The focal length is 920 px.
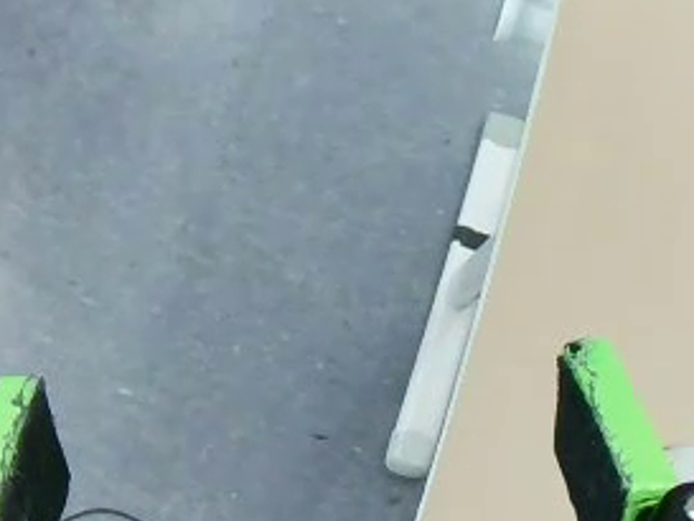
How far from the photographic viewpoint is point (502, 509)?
359mm

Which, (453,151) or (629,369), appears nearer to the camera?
(629,369)

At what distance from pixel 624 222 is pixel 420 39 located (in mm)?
1062

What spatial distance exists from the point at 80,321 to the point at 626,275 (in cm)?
108.5

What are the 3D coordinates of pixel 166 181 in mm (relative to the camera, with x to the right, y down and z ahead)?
(-273, -116, 1365)

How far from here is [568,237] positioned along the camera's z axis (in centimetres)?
38.5

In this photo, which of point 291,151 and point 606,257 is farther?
point 291,151

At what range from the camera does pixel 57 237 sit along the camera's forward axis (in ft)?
4.44

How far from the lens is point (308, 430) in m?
1.30

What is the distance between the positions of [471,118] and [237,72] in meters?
0.37

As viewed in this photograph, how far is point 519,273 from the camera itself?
37.9 cm

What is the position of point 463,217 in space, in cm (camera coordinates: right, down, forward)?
(16.8, -6.1, 130.9)

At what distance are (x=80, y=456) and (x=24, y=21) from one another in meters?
0.70

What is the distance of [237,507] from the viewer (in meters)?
1.29

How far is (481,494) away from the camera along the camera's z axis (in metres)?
0.36

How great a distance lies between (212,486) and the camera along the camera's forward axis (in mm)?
1293
